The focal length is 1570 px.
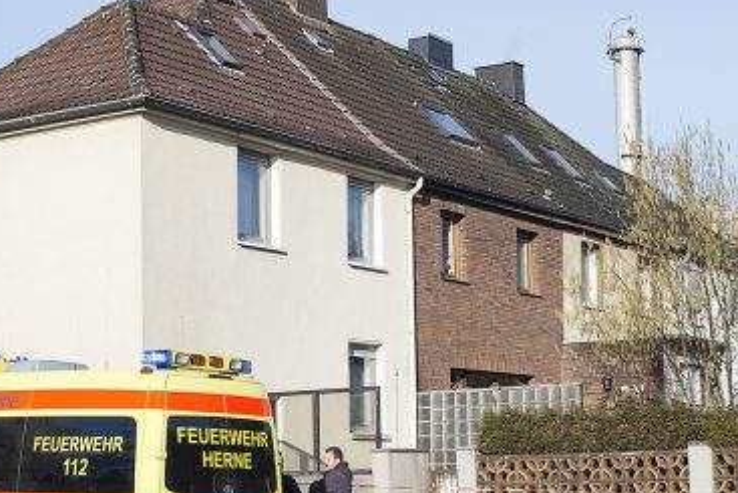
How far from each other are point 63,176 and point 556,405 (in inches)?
326

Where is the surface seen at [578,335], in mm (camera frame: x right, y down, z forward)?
(4219, 1784, 31466)

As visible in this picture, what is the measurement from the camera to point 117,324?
883 inches

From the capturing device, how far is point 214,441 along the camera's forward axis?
49.5 feet

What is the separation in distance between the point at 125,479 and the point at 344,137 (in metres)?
13.2

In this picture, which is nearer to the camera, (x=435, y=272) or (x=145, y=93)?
(x=145, y=93)

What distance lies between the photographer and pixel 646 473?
60.0 ft

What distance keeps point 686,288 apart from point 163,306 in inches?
362

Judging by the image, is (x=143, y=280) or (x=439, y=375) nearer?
(x=143, y=280)

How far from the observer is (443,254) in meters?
28.6

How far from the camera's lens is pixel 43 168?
23882mm

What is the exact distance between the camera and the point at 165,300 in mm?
22574

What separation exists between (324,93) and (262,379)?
6.69 meters

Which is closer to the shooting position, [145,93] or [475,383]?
[145,93]

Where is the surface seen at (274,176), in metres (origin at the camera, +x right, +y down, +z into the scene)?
(-1.50, -1.11, 25.05)

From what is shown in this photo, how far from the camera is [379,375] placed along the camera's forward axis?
26464 mm

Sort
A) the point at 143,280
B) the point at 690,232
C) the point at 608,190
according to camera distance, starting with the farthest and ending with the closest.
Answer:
the point at 608,190
the point at 690,232
the point at 143,280

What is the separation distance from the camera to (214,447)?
1506 cm

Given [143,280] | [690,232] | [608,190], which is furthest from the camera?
[608,190]

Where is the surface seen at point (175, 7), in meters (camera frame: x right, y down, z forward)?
(-3.55, -4.40, 29.27)

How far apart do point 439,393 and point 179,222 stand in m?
5.60

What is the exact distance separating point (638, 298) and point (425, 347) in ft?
12.5

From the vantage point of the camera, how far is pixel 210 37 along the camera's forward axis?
27407 millimetres
